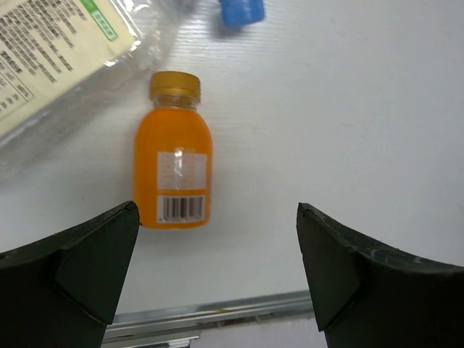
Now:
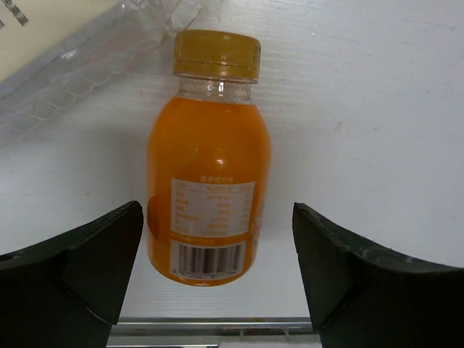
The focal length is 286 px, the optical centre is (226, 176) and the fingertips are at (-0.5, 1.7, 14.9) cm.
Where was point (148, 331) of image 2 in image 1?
[136, 336]
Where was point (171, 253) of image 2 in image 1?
[157, 205]
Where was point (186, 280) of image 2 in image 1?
[169, 224]
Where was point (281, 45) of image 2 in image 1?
[207, 81]
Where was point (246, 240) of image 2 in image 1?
[205, 195]
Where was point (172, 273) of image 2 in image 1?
[158, 222]
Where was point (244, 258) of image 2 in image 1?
[205, 209]
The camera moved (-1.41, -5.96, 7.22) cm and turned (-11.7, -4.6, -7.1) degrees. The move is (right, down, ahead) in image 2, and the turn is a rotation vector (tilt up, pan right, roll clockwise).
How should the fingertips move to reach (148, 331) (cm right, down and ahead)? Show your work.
In image 1: (136, 336)
Lens distortion: small
Without the rotation = (136, 336) rotated by (11.7, 4.6, 7.1) degrees = (153, 254)
Shift in y = 254 - 331 = -77 px
Pixels from centre = 254 - 176 = 78 px
Depth = (focal length * move down - pixels from centre * move ahead) / shift = (286 * (-5.96) - 78 * 7.22) / (-77) = (-1704.56 - 563.16) / (-77) = -2267.72 / (-77) = 29.5 cm
Right of the camera ≈ -8.1 cm
Down from the camera ≈ 16.2 cm
From the fingertips = (right, down, depth) - fingertips = (-8.1, 16.2, 29.5) - (-0.5, 1.7, 14.9) = (-7.6, 14.5, 14.6) cm
Would the fingertips close on that exact spot? no
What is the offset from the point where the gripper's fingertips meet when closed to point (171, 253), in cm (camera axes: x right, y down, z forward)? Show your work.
In image 1: (157, 205)
Lens distortion: small
Without the rotation = (157, 205) rotated by (11.7, 4.6, 7.1) degrees = (181, 139)
Shift in y = 139 - 253 = -114 px
Pixels from centre = 139 - 176 = -37 px
Depth = (focal length * move down - pixels from centre * move ahead) / shift = (286 * (-5.96) - (-37) * 7.22) / (-114) = (-1704.56 - (-267.14)) / (-114) = -1437.42 / (-114) = 12.6 cm
Right of the camera = (x - centre x) * depth / focal length = (171 - 226) * 12.6 / 286 = -2.4 cm
Down from the camera = (y - centre y) * depth / focal length = (253 - 176) * 12.6 / 286 = 3.4 cm
From the fingertips = (right, down, depth) - fingertips = (-2.4, 3.4, 12.6) - (-0.5, 1.7, 14.9) = (-1.9, 1.7, -2.3) cm
Would the fingertips close on that exact spot? maybe
